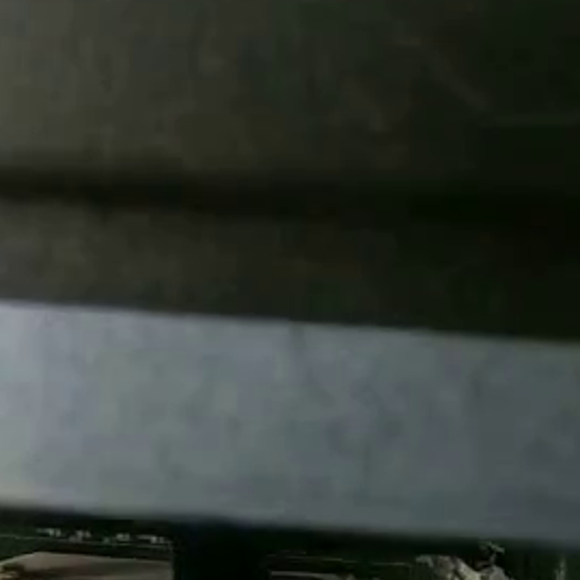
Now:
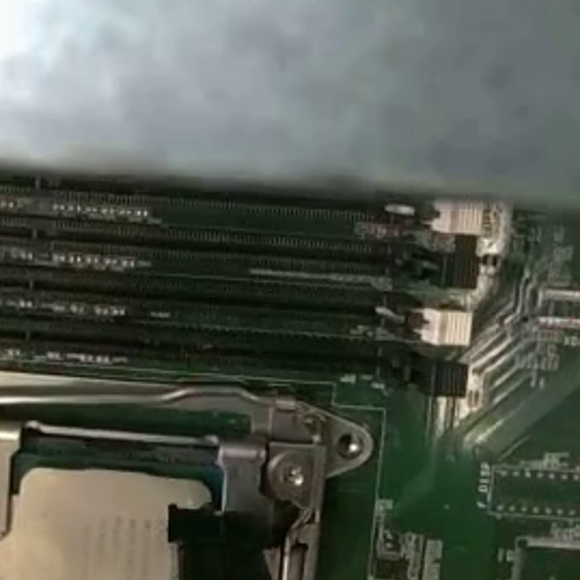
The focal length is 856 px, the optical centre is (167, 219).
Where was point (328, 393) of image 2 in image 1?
[405, 575]
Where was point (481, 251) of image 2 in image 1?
hidden
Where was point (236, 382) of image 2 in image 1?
[311, 564]
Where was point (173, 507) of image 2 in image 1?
out of view
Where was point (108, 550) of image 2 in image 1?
out of view
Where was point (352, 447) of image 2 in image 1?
out of view
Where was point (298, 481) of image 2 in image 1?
out of view
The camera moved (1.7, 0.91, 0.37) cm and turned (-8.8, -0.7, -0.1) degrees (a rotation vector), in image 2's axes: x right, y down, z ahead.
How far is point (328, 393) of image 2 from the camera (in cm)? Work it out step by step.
In image 1: (405, 575)
Lens distortion: small
Corrected for the turn = (405, 575) rotated by (8.8, 0.7, 0.1) degrees = (404, 430)
Parallax in x = 404 − 328 = 76 px
Pixels from centre = 404 − 167 = 237 px
Depth = (focal length × move right − pixels from centre × move ahead) / parallax = (856 × 1.7 − 237 × 0.37) / 76 = (1455.2 − 87.69) / 76 = 1367.51 / 76 = 18.0 cm
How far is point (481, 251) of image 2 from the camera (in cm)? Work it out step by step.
In image 1: hidden, so can't triangulate
Estimated depth ≈ 17.1 cm
